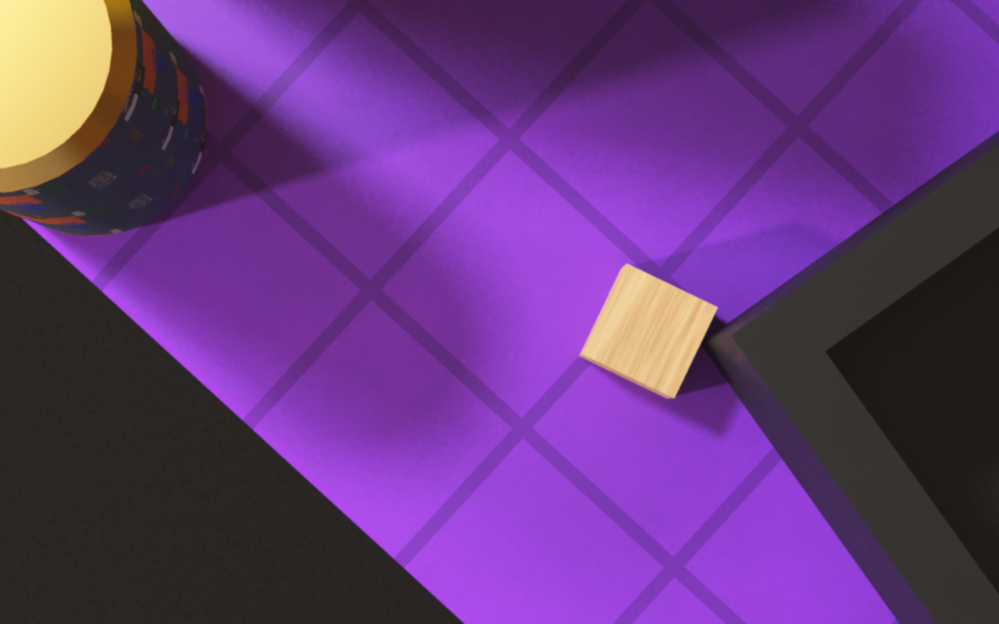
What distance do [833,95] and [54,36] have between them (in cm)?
20.8

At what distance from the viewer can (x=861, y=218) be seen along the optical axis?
0.608 meters

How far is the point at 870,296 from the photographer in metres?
0.533

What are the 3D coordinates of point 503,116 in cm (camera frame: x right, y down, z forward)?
(0.1, -4.5, 60.8)

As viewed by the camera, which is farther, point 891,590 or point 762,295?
point 762,295

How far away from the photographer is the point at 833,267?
53.3 centimetres

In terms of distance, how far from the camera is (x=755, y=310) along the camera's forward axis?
56.5cm

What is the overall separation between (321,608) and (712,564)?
78.7 cm

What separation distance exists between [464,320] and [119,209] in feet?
0.298

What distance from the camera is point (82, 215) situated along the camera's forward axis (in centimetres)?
54.6

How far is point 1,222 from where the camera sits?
1378 mm

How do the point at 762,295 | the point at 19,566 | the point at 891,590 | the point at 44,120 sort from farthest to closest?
the point at 19,566 → the point at 762,295 → the point at 891,590 → the point at 44,120

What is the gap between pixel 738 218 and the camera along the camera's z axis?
608mm

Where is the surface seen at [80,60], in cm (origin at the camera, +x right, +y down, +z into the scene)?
(-7.5, -4.5, 47.4)

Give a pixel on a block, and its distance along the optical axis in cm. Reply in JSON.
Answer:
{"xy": [648, 331], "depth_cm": 58.5}

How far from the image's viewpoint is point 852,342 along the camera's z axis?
1.983 ft

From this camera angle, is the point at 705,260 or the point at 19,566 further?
the point at 19,566

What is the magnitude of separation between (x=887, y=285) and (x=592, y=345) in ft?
0.258
